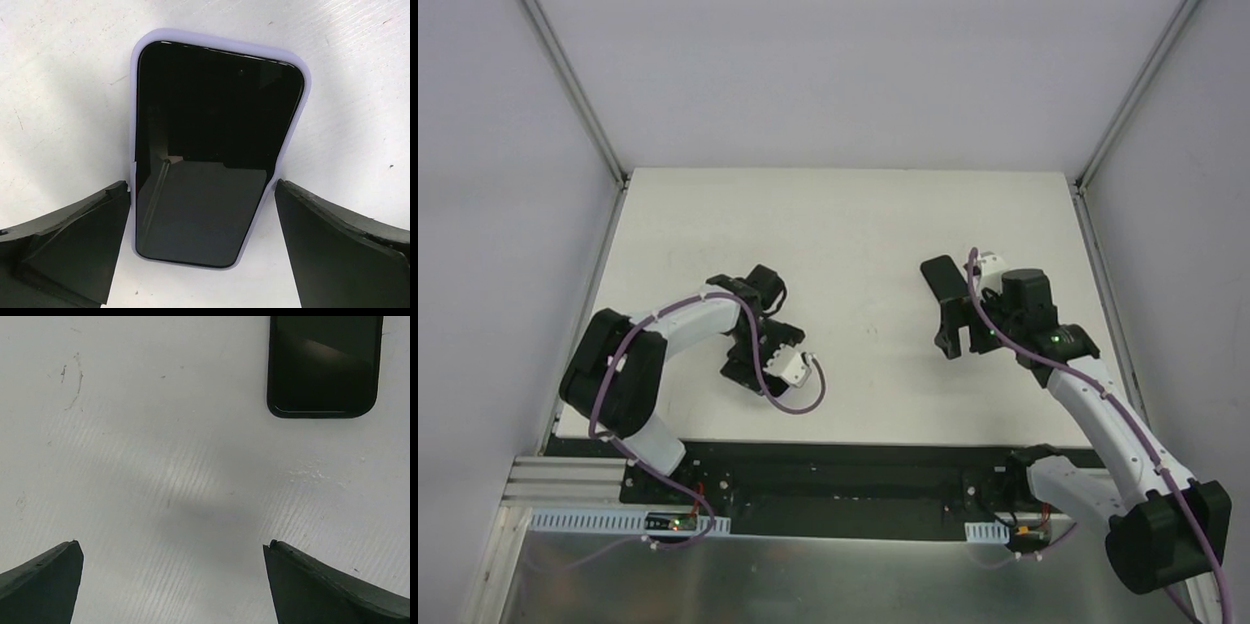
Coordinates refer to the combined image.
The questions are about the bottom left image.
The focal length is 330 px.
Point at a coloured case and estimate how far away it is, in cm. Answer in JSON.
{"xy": [324, 359], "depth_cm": 23.4}
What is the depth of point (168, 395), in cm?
26.3
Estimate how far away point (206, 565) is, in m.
0.27
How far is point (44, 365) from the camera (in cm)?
27.7
